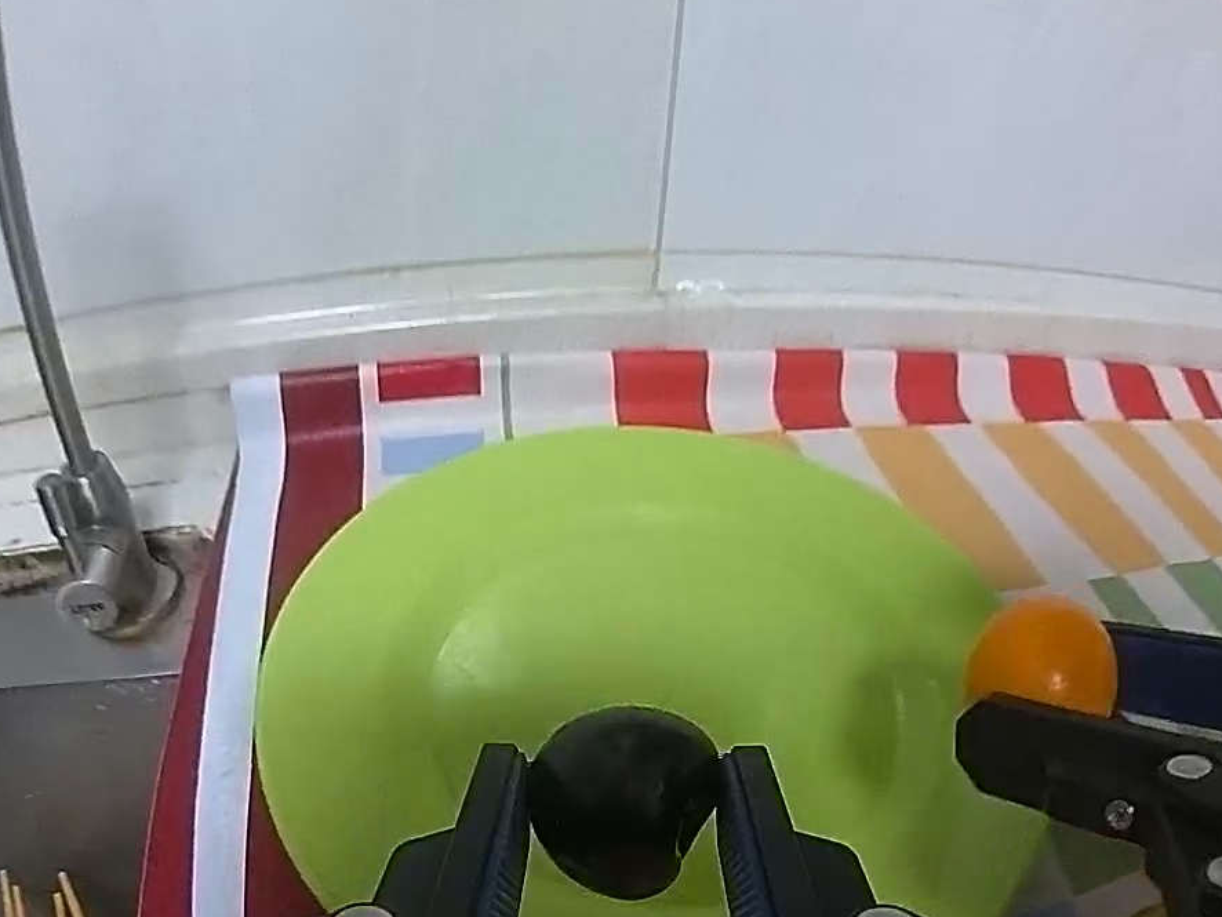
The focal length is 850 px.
the near-black round fruit aperture needed:
26mm
